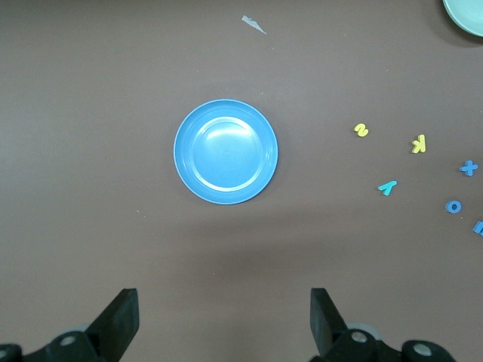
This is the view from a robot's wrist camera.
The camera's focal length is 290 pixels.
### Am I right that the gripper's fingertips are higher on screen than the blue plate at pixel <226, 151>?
No

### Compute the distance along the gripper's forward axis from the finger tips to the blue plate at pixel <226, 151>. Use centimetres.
Approximately 41.4 cm

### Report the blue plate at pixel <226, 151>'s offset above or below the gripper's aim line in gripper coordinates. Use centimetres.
Up 9.1 cm

